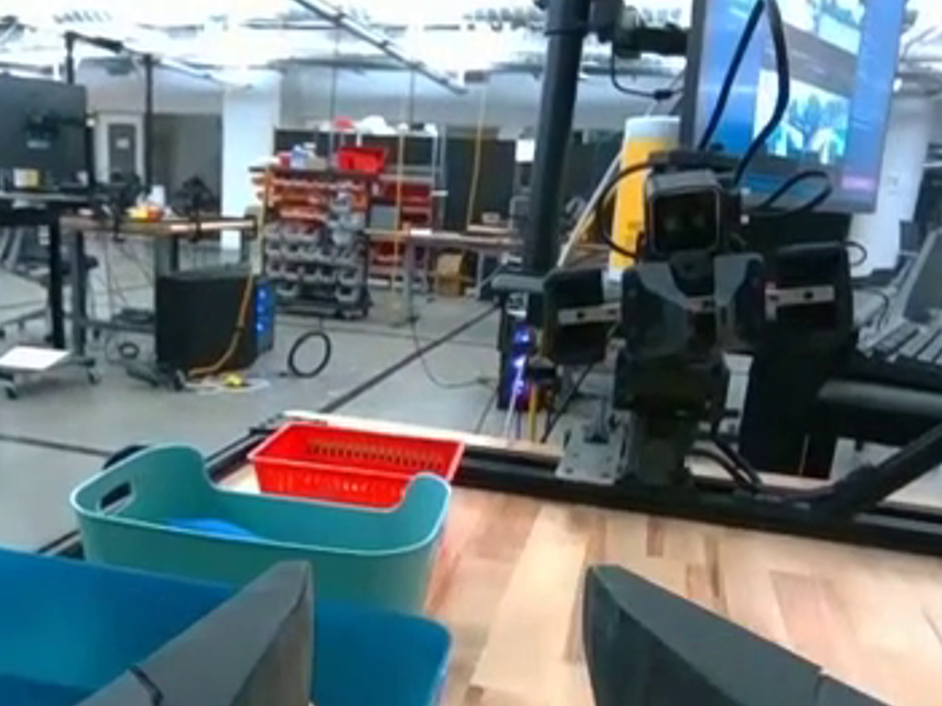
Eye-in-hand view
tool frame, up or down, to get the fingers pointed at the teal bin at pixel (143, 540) down
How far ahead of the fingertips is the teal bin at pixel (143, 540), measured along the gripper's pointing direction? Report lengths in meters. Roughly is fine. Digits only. 0.29
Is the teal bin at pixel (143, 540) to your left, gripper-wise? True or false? true
